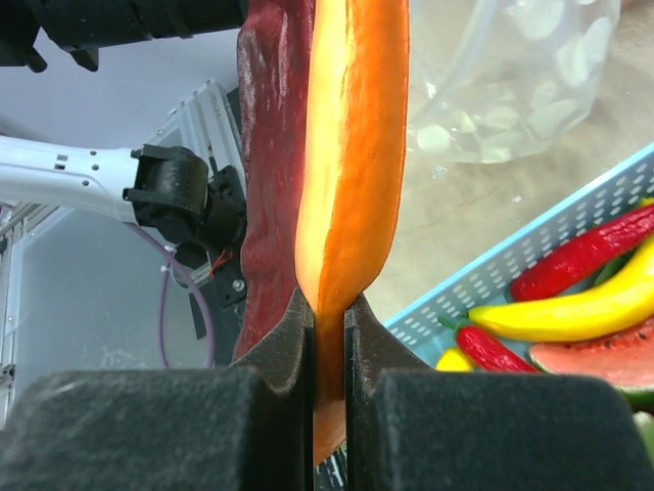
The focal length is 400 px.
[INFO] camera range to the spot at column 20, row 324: 0.690 metres
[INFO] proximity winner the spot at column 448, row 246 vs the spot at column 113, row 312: The spot at column 448, row 246
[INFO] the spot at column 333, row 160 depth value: 0.106 metres
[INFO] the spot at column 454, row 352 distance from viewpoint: 0.325 metres
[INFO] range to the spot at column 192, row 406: 0.033 metres
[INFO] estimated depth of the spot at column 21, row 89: 0.572 metres
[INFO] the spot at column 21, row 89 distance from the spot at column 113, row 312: 0.348 metres
